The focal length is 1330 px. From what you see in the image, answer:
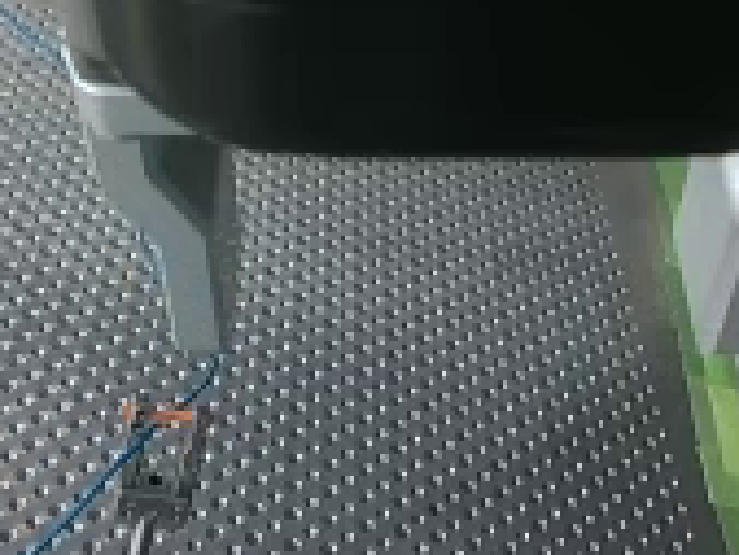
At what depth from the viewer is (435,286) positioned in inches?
34.94

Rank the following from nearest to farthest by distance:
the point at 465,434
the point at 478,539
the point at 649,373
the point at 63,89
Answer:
the point at 478,539 < the point at 465,434 < the point at 649,373 < the point at 63,89

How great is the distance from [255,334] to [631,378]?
0.248 metres

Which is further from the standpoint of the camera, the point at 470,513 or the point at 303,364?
the point at 303,364

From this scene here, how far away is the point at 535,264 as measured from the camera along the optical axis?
93.4cm

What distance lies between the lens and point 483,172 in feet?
3.317

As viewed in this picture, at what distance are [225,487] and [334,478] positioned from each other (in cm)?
6.2

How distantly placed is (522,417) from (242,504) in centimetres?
19.5

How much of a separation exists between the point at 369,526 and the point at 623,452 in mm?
182

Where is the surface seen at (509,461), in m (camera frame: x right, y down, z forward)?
(0.082, 0.107, 0.776)

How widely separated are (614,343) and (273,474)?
279 millimetres

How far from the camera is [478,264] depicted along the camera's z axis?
0.918 metres

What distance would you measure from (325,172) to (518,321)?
186 mm

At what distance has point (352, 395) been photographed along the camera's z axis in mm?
787

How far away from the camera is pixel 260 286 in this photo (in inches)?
33.22

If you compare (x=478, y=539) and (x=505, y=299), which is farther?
(x=505, y=299)

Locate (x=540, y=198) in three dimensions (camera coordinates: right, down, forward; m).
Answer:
(0.129, -0.060, 1.002)

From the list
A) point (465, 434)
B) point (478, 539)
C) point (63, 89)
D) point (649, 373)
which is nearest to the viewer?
point (478, 539)

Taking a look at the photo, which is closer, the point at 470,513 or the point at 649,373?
the point at 470,513

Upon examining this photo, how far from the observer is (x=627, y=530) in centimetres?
75.7

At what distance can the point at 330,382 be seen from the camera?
2.594 ft

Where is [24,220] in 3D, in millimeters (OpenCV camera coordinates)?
(-218, -36, 836)

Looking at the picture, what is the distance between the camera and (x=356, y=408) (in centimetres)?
77.9
